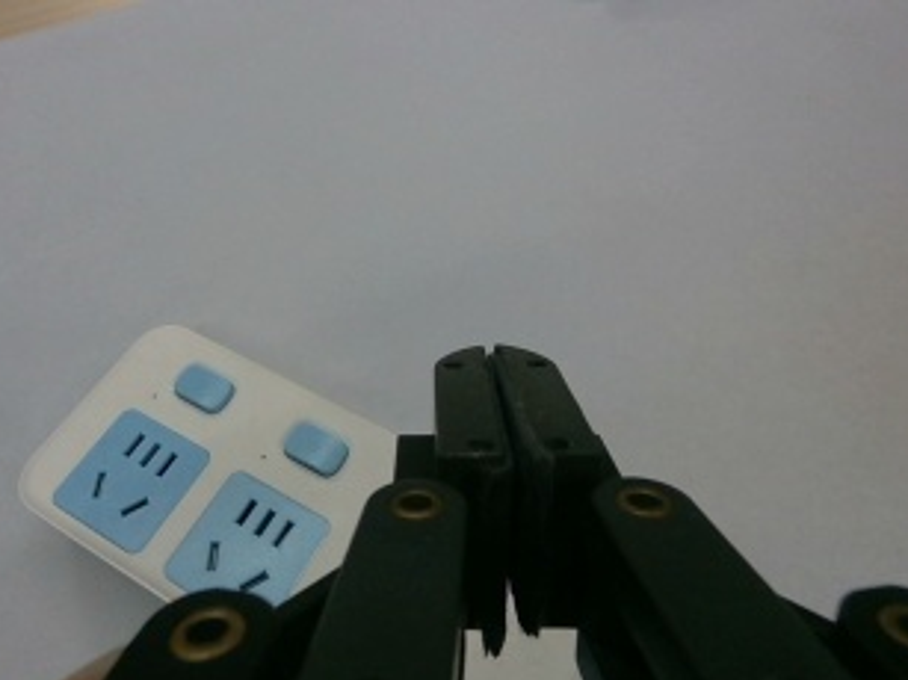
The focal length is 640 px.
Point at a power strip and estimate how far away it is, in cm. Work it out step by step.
Position in the image: (208, 471)
Edges: (141, 580), (269, 374)
Apparent size = √((269 − 141)² + (580 − 374)²) = 243 px
True size ≈ 6.7 cm
Depth = focal length × true size ÷ apparent size = 640 × 6.7 ÷ 243 = 17.6 cm
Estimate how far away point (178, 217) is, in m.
0.27
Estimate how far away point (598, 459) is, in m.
0.08
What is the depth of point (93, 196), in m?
0.28
